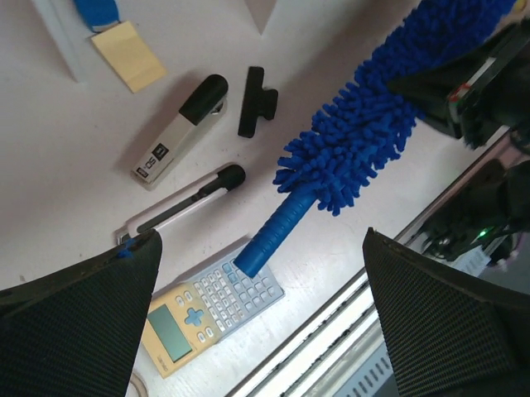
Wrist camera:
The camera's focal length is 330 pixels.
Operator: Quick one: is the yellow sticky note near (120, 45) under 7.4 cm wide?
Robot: Yes.
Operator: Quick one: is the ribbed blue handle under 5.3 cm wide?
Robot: Yes.
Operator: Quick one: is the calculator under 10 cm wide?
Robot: Yes.
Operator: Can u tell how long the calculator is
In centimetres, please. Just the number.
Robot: 15.8
